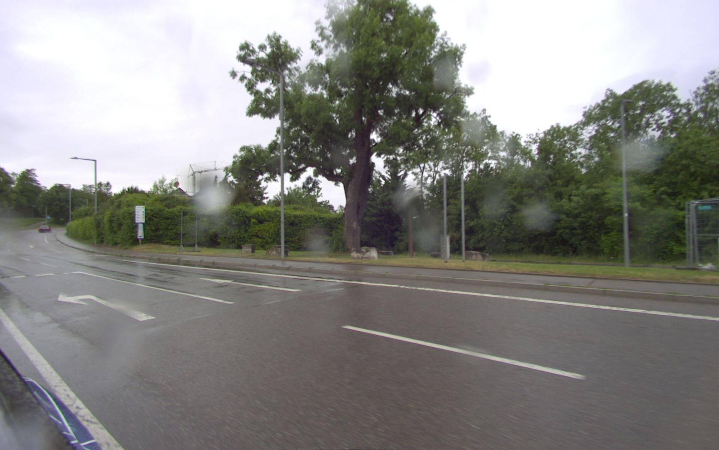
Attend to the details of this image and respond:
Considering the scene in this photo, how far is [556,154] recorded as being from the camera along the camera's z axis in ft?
93.4

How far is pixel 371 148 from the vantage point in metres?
14.3

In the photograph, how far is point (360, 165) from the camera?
17.5m

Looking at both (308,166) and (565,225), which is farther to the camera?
(565,225)

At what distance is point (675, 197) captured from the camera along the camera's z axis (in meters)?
18.8

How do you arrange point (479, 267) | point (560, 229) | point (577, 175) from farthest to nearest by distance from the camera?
point (577, 175) > point (560, 229) > point (479, 267)

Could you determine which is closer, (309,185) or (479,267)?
(479,267)

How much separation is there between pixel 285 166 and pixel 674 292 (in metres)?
16.7

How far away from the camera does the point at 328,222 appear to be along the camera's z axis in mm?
34938

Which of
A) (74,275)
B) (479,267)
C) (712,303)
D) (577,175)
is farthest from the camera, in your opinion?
(577,175)

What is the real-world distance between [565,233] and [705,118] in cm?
1433

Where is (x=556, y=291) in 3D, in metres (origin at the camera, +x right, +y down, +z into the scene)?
(4.35, 1.41, 8.02)

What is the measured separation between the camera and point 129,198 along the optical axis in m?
31.5

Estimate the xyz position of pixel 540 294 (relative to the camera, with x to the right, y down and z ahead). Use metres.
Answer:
(3.95, 1.45, 7.88)

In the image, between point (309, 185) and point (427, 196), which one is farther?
point (427, 196)

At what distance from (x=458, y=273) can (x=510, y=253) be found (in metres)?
20.2

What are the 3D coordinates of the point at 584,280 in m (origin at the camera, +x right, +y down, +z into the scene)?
(5.35, 1.28, 8.66)

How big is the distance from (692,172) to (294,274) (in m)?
20.3

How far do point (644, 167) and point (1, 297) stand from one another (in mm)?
28997

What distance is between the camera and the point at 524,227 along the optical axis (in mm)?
26057

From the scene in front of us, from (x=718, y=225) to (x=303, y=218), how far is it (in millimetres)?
27066

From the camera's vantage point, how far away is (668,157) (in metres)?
19.4

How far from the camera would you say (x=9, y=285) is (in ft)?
35.1
